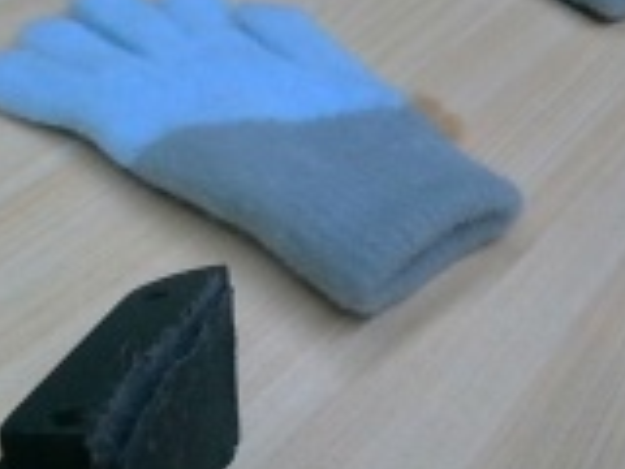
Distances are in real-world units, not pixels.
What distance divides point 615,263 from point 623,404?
43 mm

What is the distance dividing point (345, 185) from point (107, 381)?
0.387 ft

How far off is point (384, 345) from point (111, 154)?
79mm

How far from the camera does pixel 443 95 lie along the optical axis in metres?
0.24

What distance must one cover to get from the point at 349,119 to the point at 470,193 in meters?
0.04

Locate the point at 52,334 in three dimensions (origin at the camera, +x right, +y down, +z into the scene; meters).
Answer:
(-0.050, 0.020, 0.176)

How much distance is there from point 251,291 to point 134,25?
94 mm

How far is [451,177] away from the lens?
194mm

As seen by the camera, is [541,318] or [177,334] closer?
[177,334]

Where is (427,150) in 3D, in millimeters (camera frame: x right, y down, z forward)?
(28, -20, 203)

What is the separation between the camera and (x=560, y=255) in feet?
0.66

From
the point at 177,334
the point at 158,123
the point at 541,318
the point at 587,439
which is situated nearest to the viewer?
the point at 177,334

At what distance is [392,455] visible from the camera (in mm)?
159

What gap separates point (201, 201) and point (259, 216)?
16mm

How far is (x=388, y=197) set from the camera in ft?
0.61

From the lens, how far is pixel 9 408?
16.3 centimetres

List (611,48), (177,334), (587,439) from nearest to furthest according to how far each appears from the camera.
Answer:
(177,334)
(587,439)
(611,48)

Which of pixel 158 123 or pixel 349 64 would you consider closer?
pixel 158 123

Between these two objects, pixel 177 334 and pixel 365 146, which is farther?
pixel 365 146

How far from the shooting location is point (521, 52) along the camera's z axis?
265 mm

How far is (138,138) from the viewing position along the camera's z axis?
0.670 ft

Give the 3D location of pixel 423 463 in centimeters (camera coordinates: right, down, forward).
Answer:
(2.1, 4.3, 15.8)

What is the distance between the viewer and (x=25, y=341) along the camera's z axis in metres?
0.17
